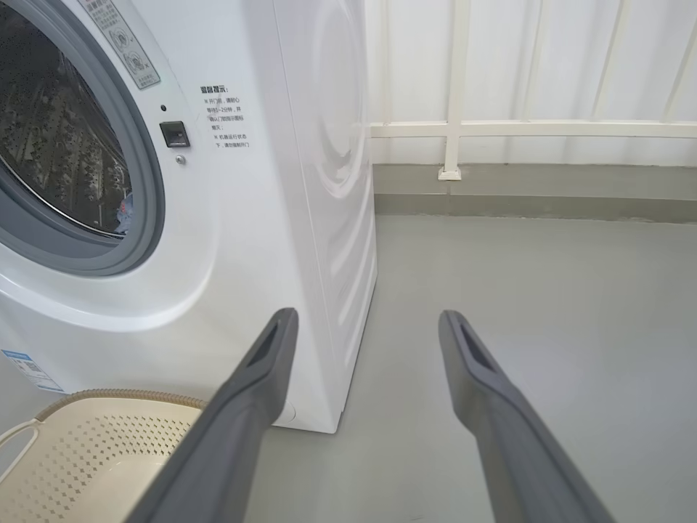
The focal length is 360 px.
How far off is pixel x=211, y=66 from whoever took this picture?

I'd say 24.6 cm.

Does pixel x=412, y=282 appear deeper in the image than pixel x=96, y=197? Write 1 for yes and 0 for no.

1

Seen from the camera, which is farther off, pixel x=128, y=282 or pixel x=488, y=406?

Pixel x=128, y=282 is the farther one.

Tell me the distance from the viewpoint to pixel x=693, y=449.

Somewhere near 45.4 cm.

